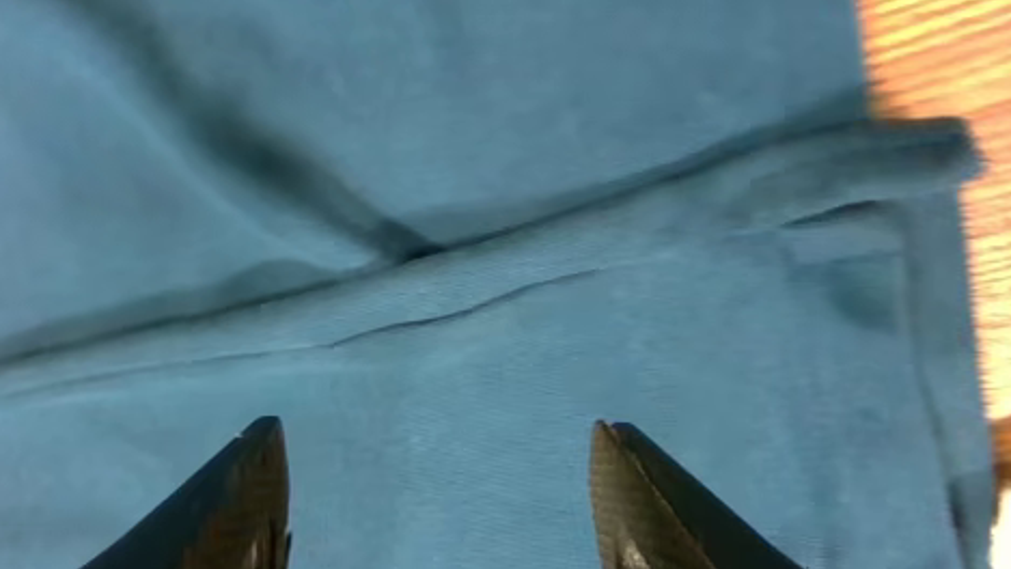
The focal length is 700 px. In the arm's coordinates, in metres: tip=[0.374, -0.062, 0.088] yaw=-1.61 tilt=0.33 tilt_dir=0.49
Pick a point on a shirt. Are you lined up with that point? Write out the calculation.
Shirt: at (417, 276)
Where the gripper would land: (519, 274)
Gap right in the picture ≈ -0.029 m
Gap up in the picture ≈ -0.002 m
Picture right, in the arm's axes = (cos(yaw), sin(yaw)) = (cos(-1.61), sin(-1.61)) = (-0.039, -0.999)
Picture up, in the arm's axes = (-sin(yaw), cos(yaw)) = (0.999, -0.039)
Move = gap right * picture right + gap up * picture up = -0.029 * (-0.039, -0.999) + (-0.002) * (0.999, -0.039) = (-0.001, 0.029) m
Target = tip + move = (0.374, -0.062) + (-0.001, 0.029) = (0.373, -0.033) m
Distance to move = sqrt((-0.001)^2 + 0.029^2) = 0.029 m
Lined up (within 0.02 m)? 0.029 >= 0.02, so no
